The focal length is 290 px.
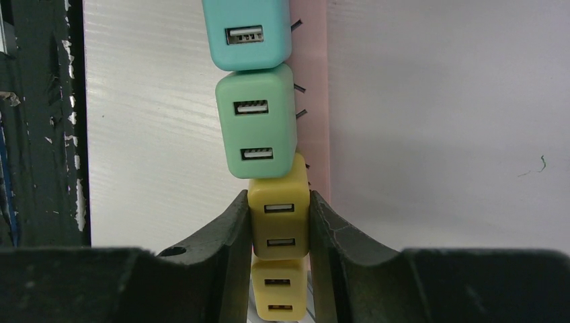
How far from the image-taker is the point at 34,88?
0.205m

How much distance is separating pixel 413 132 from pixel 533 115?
6.9 centimetres

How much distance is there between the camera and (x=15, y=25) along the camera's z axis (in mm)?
192

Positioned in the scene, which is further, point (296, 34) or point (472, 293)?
point (296, 34)

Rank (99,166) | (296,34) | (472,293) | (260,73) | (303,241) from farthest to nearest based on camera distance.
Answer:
(99,166), (296,34), (303,241), (260,73), (472,293)

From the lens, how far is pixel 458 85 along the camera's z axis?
0.173 metres

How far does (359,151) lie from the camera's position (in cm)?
19.2

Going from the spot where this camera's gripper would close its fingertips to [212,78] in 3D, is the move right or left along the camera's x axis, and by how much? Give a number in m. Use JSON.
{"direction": "left", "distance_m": 0.044}

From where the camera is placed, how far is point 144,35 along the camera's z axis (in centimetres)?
18.5

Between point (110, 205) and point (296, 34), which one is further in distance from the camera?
point (110, 205)

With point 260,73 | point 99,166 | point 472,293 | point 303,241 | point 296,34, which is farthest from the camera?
point 99,166

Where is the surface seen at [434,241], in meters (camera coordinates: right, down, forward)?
(0.108, 0.057, 0.207)

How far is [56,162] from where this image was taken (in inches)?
8.73

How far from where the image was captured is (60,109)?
0.682ft

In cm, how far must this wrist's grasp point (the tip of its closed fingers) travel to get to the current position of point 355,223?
8.5

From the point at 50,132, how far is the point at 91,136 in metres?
0.031

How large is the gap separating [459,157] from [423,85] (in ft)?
0.174

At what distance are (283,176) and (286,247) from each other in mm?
33

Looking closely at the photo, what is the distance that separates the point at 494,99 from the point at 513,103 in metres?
0.012

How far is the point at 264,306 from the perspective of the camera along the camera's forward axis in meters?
0.144

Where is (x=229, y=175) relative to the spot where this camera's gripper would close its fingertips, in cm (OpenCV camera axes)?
(-3.7, -0.7, 6.0)

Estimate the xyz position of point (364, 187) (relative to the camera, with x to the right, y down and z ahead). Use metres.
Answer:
(0.056, 0.017, 0.200)

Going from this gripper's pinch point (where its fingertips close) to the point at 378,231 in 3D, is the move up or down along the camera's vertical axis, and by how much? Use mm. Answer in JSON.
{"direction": "down", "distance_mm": 33}

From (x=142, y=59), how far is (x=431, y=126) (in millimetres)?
192

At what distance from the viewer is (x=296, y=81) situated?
18.2cm

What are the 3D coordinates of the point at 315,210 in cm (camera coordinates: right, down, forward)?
(1.2, 1.9, 11.2)
